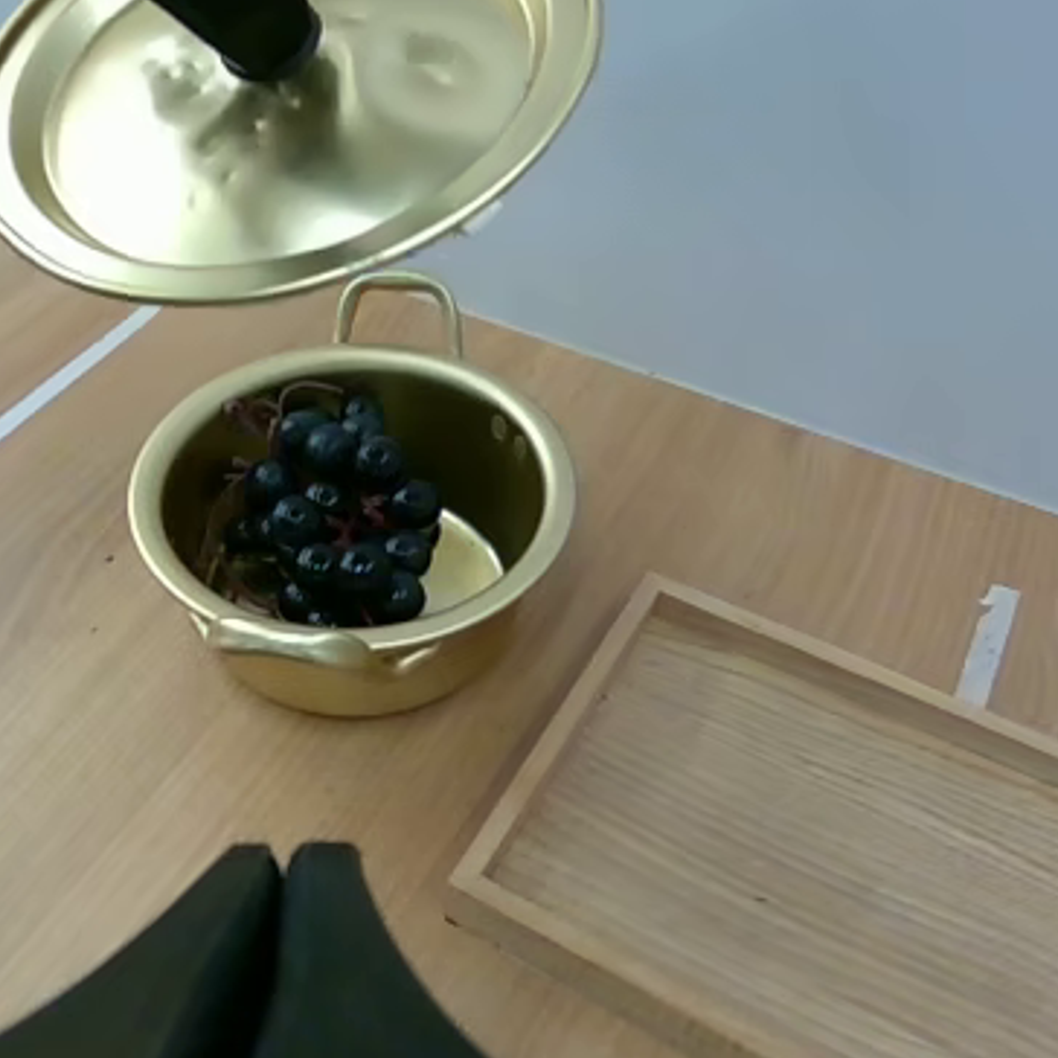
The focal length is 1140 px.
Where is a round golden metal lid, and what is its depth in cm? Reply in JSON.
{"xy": [152, 175], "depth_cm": 29.4}
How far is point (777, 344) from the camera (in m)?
0.526
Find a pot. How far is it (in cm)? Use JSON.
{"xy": [475, 437], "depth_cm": 47.5}
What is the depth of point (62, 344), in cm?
60.2
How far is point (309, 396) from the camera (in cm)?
47.8
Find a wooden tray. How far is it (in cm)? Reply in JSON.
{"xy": [1004, 960], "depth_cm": 35.9}
